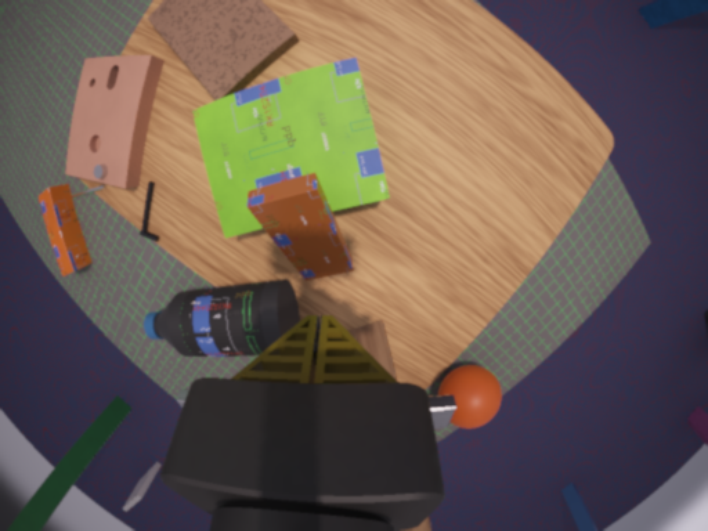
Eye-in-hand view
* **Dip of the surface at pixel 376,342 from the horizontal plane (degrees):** 58
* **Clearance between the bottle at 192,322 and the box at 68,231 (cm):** 12.3
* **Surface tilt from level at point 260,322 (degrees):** 20
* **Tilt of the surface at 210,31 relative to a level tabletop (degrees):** 0
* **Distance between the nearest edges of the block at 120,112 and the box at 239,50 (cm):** 1.9
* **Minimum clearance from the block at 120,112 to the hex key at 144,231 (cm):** 1.5
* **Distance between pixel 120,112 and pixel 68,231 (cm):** 16.5
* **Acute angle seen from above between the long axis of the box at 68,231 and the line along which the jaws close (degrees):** 76
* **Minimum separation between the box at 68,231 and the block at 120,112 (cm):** 2.8
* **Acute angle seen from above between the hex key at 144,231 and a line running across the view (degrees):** 71
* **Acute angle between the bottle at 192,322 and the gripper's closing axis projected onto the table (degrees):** 7
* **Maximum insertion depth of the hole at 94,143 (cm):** 1.1
